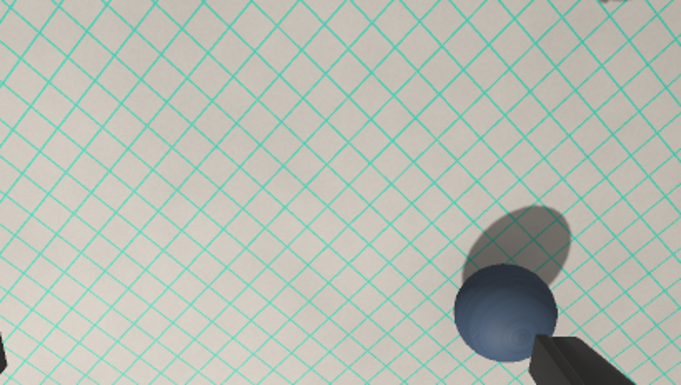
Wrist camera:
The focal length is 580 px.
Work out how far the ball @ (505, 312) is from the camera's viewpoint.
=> Estimated at 14.8 centimeters.
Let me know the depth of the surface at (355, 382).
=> Roughly 18.1 centimeters from the viewpoint.
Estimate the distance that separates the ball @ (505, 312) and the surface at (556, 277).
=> I'd say 3.5 centimeters.
